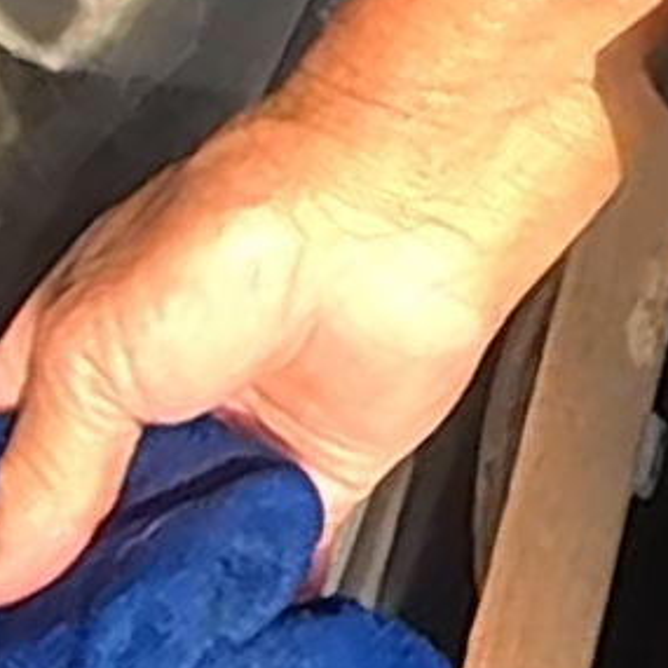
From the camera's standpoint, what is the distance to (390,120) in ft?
0.918

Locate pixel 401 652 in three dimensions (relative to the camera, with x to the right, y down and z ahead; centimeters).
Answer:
(1.3, 6.1, 31.7)

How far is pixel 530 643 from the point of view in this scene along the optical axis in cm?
50.0

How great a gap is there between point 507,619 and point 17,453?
22.9 centimetres

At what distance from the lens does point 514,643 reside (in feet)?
1.638

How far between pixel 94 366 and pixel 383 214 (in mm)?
59

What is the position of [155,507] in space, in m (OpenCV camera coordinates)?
(-0.032, 0.032, 0.306)

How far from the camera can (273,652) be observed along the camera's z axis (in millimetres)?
303

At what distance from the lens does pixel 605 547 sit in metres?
0.511

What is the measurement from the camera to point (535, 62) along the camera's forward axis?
10.89 inches

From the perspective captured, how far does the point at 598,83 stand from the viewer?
0.278 m

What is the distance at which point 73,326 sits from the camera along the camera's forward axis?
0.993 feet

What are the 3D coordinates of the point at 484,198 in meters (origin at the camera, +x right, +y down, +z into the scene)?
(0.026, -0.024, 0.287)

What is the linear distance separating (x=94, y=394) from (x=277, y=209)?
4.9 cm

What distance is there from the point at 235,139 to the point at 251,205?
0.045 feet

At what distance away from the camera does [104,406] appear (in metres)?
0.305
